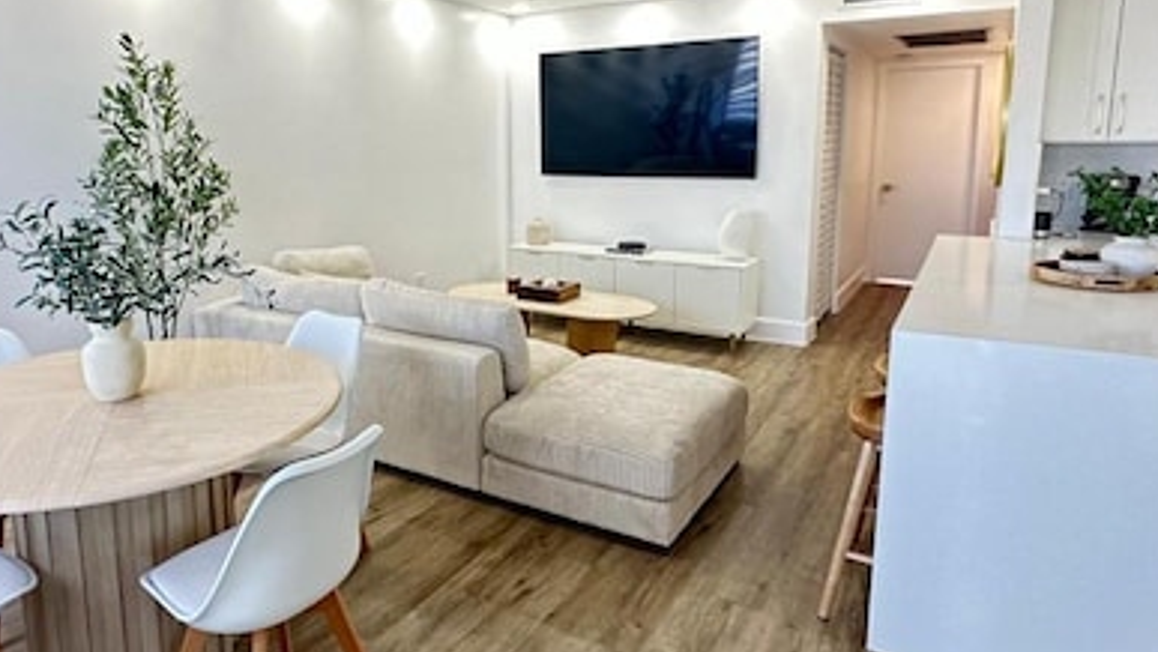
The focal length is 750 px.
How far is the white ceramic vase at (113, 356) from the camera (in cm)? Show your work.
Edges: (114, 323), (114, 403)
Real span ≈ 21.8 cm
Apparent span = 403 - 323 = 80 px
Depth = focal length * real span / apparent span = 750 * 21.8 / 80 = 204.4 cm
